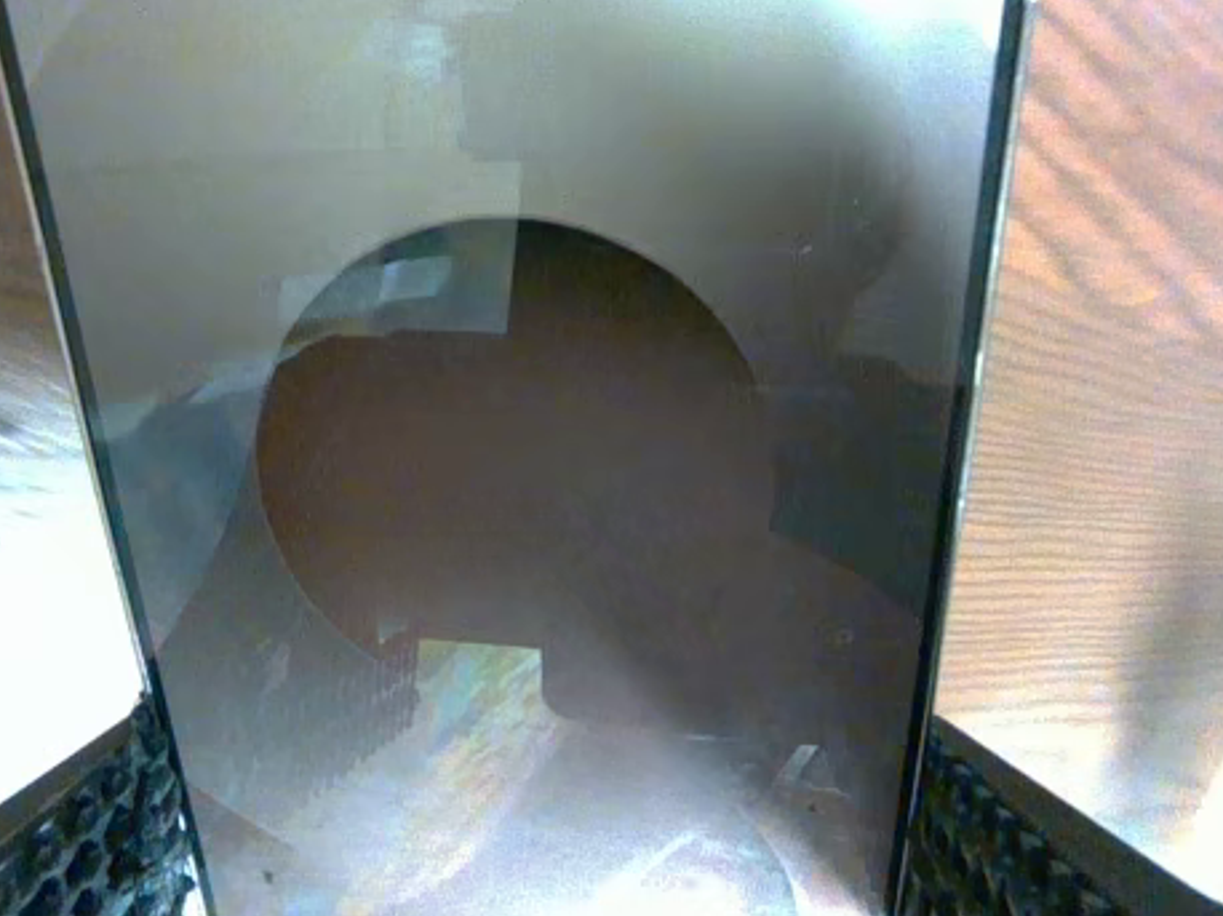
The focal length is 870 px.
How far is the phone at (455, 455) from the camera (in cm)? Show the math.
Physical size ≈ 8.0 cm
Endpoints: (94, 455), (962, 455)
Size in the image = 962 - 94 = 868 px
Distance from the camera = focal length * physical size / size in the image = 870 * 8.0 / 868 = 8.0 cm
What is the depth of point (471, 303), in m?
0.076
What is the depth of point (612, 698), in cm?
8.8
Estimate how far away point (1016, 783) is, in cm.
7.6
